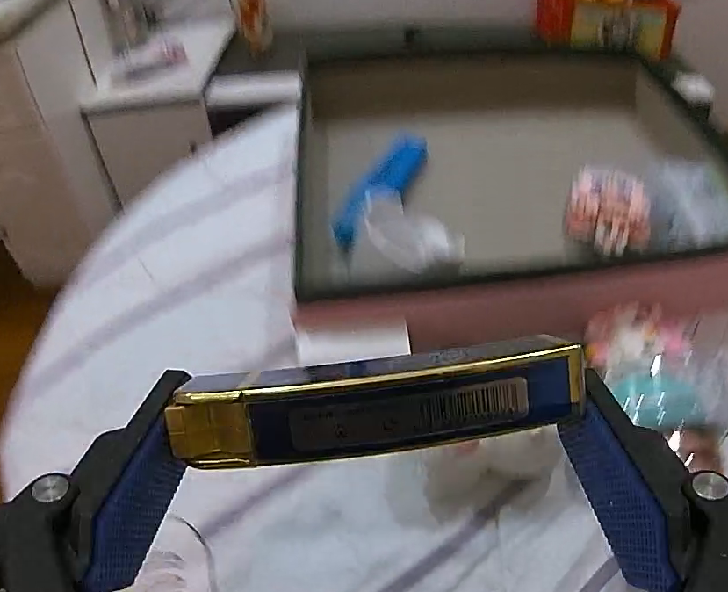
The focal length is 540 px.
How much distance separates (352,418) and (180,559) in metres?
0.161

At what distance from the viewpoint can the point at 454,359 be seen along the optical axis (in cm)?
9.9

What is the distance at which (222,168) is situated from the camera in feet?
1.236

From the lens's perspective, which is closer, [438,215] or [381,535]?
[381,535]

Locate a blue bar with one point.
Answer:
(379, 190)

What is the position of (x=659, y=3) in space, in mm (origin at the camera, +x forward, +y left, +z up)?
(993, -699, 665)

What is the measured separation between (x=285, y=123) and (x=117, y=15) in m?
1.024

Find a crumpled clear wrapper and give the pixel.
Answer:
[410,238]

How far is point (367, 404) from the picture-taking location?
94 mm

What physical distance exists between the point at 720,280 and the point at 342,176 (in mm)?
245

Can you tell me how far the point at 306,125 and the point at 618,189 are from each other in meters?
0.199

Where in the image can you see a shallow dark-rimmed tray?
(318, 181)

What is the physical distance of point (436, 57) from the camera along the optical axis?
380 millimetres

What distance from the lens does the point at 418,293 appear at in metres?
0.232

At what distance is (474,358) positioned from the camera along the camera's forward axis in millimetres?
96

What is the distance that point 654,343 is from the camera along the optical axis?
23.6cm

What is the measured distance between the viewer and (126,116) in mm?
1050

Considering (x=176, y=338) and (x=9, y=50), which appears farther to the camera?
(x=9, y=50)

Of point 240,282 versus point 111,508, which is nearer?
point 111,508

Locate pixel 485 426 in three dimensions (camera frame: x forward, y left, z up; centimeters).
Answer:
(9.4, -2.2, -2.4)
